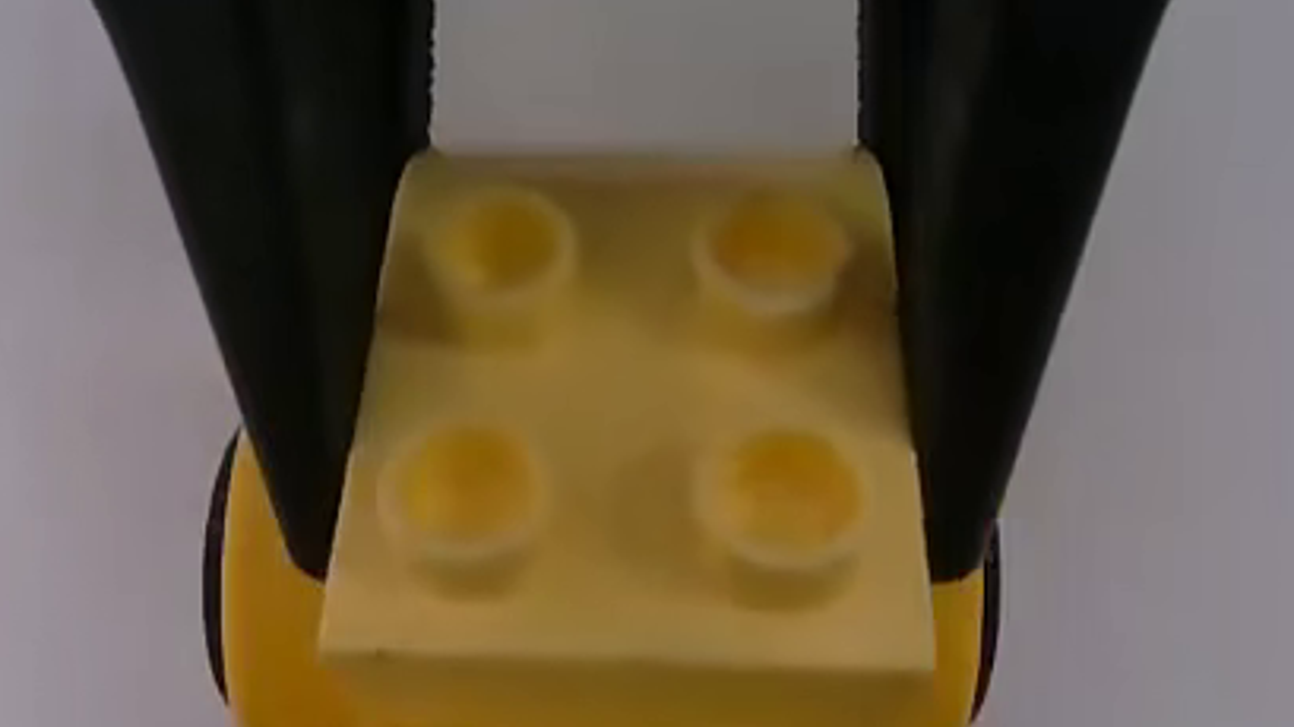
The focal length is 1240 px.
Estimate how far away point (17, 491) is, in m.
0.133
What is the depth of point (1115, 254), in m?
0.139
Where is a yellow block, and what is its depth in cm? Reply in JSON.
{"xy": [631, 516], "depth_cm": 6.8}
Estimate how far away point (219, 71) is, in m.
0.061
